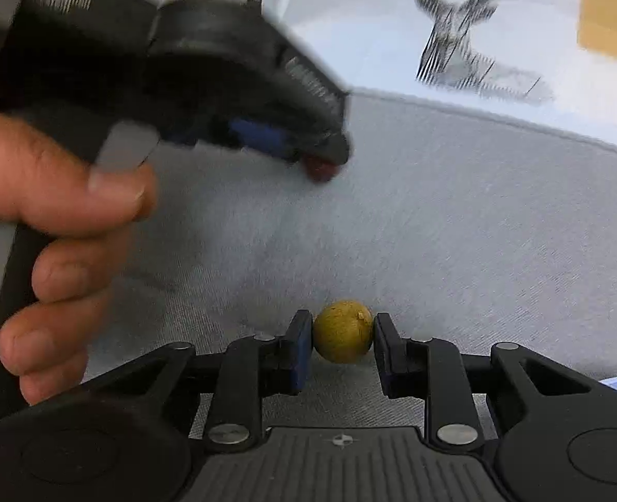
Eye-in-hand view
Q1. Camera-to-grey sofa seat at (504, 245) range?
A1. ~20.4 centimetres

Q2. Estimate the real-world distance between the grey sofa seat at (504, 245) and the green-yellow round fruit at (343, 331).
A2. ~12.7 centimetres

Q3. What's the camera's distance to the green-yellow round fruit at (343, 331)?
A3. ~13.0 centimetres

Q4. depth check: pixel (28, 337) vs pixel (503, 194), which is farther
A4. pixel (503, 194)

Q5. Along the viewing direction, how far away is pixel (250, 39)?
A5. ~9.5 centimetres

